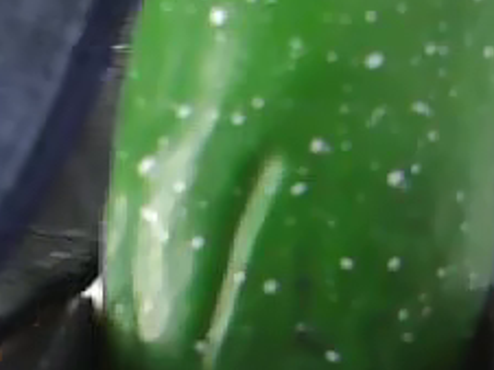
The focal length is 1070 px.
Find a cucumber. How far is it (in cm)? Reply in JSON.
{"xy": [328, 88], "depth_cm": 10.2}
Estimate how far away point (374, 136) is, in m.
0.103
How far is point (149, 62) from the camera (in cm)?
11.1
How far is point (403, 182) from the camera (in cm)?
10.4
